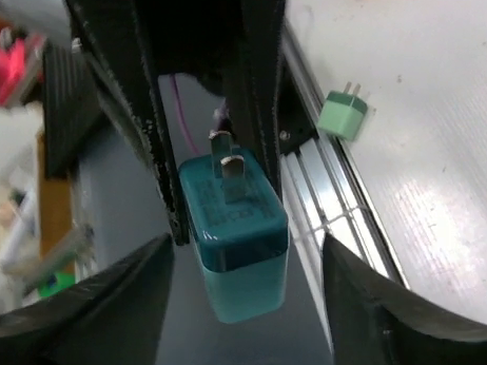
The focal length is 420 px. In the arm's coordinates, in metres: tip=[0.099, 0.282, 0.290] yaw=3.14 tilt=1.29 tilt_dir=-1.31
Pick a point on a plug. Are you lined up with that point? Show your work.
Plug: pixel (234, 235)
Spot straight below the gripper: (477, 291)
Error right in the image ≈ 0.022 m (measured in the arm's xy plane; from this camera angle, the point appears left of the landing spot)
Error up in the image ≈ -0.004 m
Image right, in the arm's axes = (cos(yaw), sin(yaw)) = (cos(3.14), sin(3.14)) = (-1.000, 0.002)
Image up, in the arm's axes = (-sin(yaw), cos(yaw)) = (-0.002, -1.000)
Move = error right × image right + error up × image up = 0.022 × (-1.000, 0.002) + (-0.004) × (-0.002, -1.000) = (-0.022, 0.004) m
Goal = tip + move = (0.099, 0.282) + (-0.022, 0.004) = (0.077, 0.286) m
Length of the move = √((-0.022)² + 0.004²) = 0.022 m
Lined up (within 0.02 m)? 0.022 ≥ 0.02, so no
